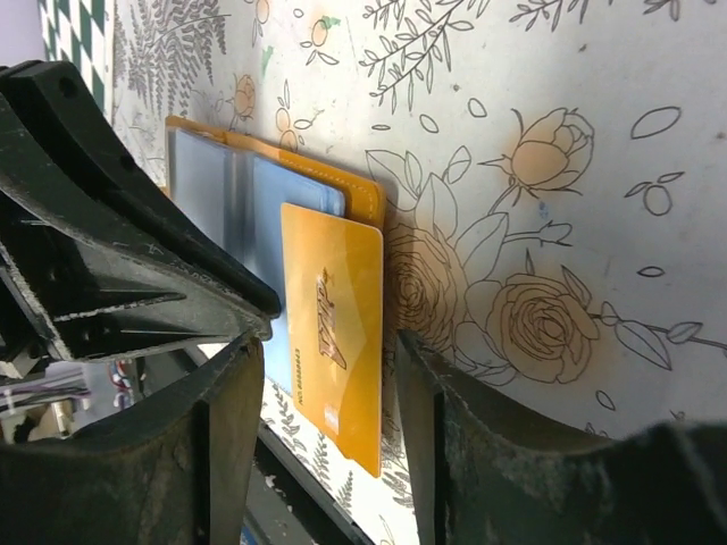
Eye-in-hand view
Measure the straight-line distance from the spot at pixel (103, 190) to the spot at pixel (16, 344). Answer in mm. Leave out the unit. 66
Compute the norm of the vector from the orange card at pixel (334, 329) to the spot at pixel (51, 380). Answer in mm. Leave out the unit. 704
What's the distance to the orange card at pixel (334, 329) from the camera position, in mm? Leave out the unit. 163
